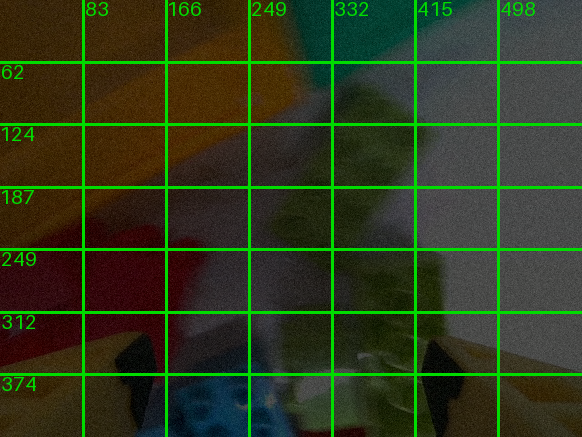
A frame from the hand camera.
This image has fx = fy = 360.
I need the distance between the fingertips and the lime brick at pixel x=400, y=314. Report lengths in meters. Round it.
0.05 m
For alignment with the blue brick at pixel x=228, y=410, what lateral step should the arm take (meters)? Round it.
0.02 m left
